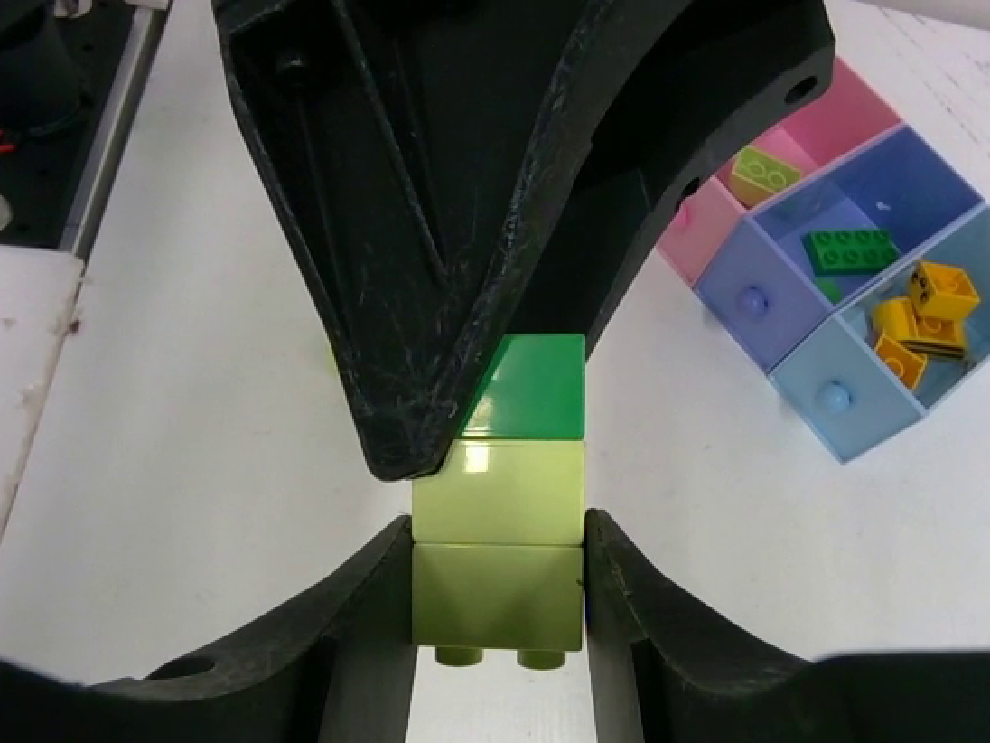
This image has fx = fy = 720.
The estimated width of the dark green brick at pixel [844, 252] is 3.2 centimetres.
Of the lime brick at pixel [497, 599] and the dark green brick at pixel [844, 252], the one farther from the camera is the dark green brick.
